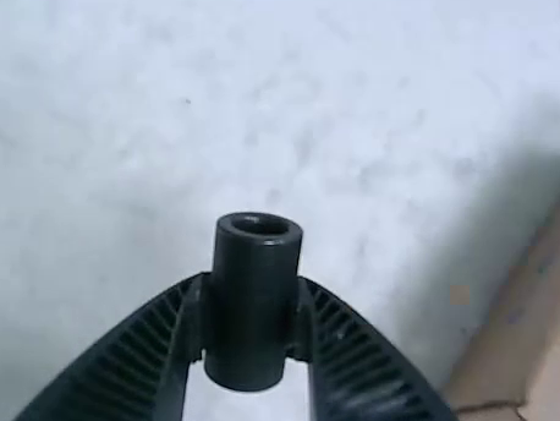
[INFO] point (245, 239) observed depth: 0.12 m
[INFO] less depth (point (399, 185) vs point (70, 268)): point (70, 268)
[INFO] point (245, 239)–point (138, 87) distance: 0.12 m
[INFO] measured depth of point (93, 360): 0.10 m
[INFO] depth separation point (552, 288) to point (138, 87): 0.04 m
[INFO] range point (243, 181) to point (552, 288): 0.11 m
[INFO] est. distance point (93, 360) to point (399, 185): 0.15 m
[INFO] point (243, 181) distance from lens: 0.21 m
